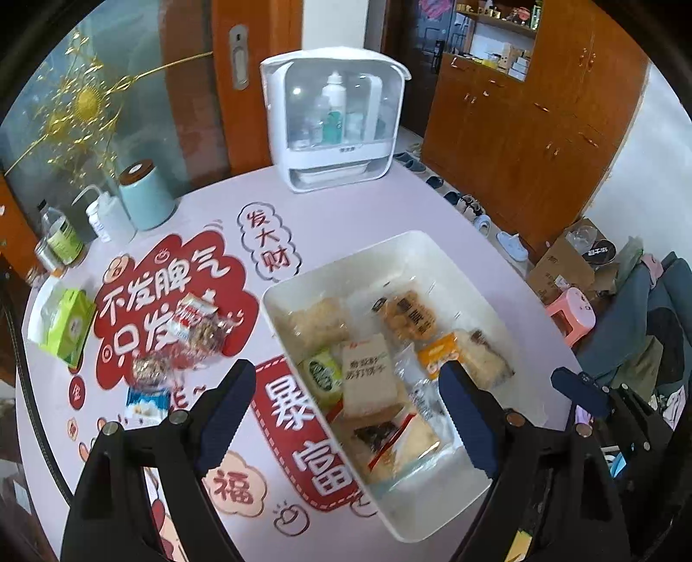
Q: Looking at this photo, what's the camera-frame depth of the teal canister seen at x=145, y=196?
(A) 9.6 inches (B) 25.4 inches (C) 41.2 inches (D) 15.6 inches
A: D
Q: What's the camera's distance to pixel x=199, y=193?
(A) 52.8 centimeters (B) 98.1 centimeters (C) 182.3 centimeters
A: A
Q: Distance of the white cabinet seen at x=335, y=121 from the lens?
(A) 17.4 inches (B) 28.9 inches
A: A
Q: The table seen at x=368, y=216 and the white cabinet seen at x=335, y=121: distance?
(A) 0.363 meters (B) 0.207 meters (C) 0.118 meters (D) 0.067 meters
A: B
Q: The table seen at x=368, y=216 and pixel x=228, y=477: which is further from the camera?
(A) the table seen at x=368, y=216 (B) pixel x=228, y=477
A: A
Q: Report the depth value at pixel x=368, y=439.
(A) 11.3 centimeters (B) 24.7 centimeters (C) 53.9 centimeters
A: B
